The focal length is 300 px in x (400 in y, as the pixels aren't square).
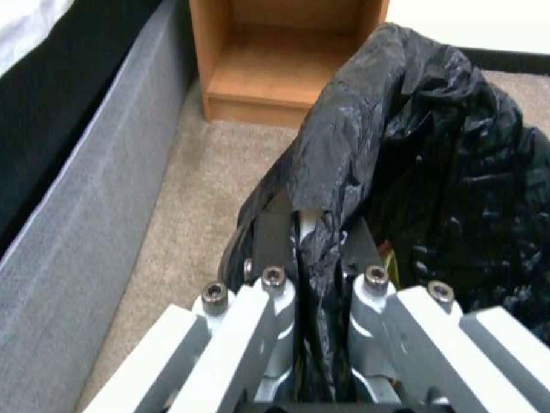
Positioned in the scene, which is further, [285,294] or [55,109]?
[55,109]

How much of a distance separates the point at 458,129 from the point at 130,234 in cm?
49.1

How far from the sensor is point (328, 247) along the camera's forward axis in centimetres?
10.3

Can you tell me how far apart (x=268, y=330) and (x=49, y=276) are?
1.197ft

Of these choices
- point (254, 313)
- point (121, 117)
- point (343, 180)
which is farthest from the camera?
point (121, 117)

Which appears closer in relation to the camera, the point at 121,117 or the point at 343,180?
the point at 343,180

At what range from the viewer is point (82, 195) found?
15.31 inches

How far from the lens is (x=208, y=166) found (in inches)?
26.38

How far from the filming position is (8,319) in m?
0.30

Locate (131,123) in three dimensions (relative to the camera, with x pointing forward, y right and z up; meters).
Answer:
(0.493, -0.237, 0.103)

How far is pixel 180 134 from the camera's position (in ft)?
2.37

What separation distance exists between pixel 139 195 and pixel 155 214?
6.8 centimetres

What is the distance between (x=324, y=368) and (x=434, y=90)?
134mm

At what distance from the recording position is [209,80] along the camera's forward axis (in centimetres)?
71.1

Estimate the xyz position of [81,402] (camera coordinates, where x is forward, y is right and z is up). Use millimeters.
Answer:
(419, -274, -208)

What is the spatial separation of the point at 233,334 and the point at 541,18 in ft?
3.71

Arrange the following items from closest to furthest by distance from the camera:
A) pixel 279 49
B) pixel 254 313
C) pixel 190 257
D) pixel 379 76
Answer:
pixel 254 313
pixel 379 76
pixel 190 257
pixel 279 49

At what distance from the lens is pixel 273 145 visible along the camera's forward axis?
71.1 cm

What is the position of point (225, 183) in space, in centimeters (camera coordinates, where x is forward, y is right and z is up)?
(64.6, -10.7, 3.7)

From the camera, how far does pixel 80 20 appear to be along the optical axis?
0.42 metres

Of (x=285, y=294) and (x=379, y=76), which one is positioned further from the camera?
(x=379, y=76)

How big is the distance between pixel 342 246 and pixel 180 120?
0.71 metres

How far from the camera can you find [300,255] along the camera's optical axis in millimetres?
104
